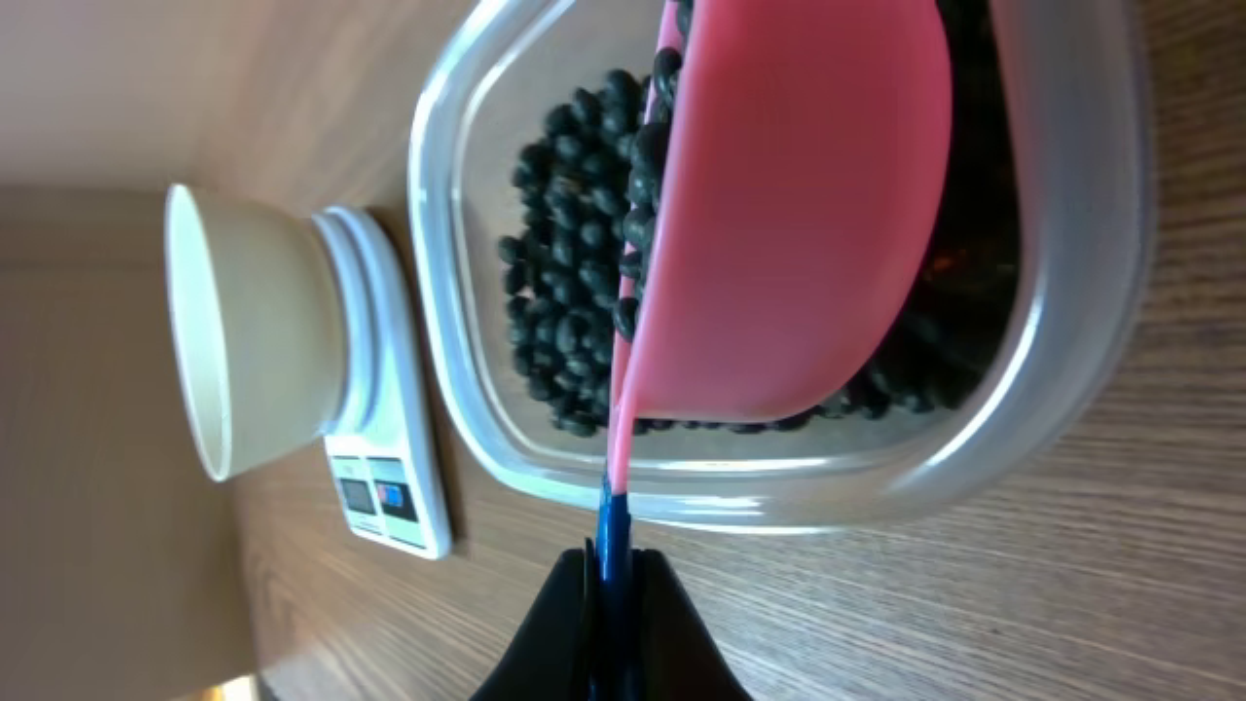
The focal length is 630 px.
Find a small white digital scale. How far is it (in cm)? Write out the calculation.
Pixel: (378, 437)
Endpoints: (338, 206), (397, 548)
Size in pixels = sqrt((397 - 338)^2 + (548 - 206)^2) = 347 px
True size: about 21.3 cm
Depth = focal length * true size / size in pixels = 630 * 21.3 / 347 = 38.7 cm
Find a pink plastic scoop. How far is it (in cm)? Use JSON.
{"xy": [810, 135], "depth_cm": 8.3}
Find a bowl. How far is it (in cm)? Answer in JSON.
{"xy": [845, 474], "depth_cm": 9.5}
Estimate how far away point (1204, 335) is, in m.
0.114
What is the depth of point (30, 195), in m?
0.897
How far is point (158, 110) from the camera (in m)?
0.740
